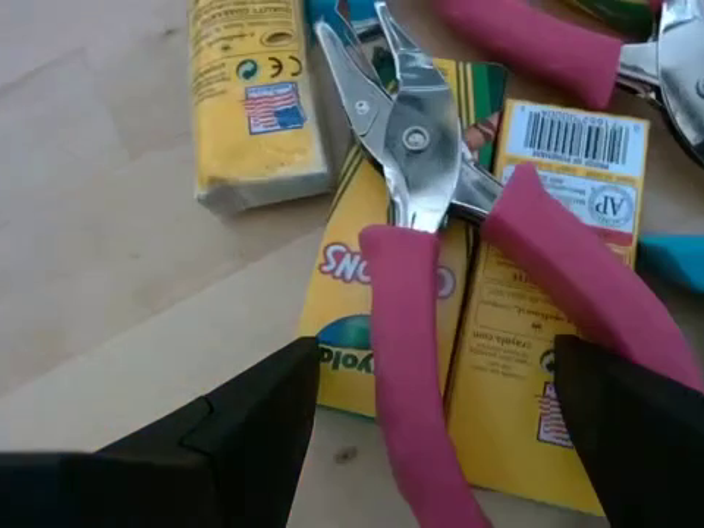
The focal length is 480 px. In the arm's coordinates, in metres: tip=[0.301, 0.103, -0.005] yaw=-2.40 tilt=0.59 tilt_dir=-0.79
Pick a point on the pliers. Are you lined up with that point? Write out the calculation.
Pliers: pixel (415, 279)
Going straight down, the gripper lands at: (433, 351)
Gap right in the image ≈ -0.004 m
Gap up in the image ≈ 0.013 m
Image right, in the arm's axes = (cos(yaw), sin(yaw)) = (cos(-2.40), sin(-2.40)) = (-0.737, -0.675)
Image up, in the arm's axes = (-sin(yaw), cos(yaw)) = (0.675, -0.737)
Move = gap right * image right + gap up * image up = -0.004 * (-0.737, -0.675) + 0.013 * (0.675, -0.737) = (0.012, -0.007) m
New position = tip + move = (0.301, 0.103) + (0.012, -0.007) = (0.313, 0.096) m
Distance to move = sqrt(0.012^2 + (-0.007)^2) = 0.014 m
Lined up (within 0.02 m)? 0.014 < 0.02, so yes
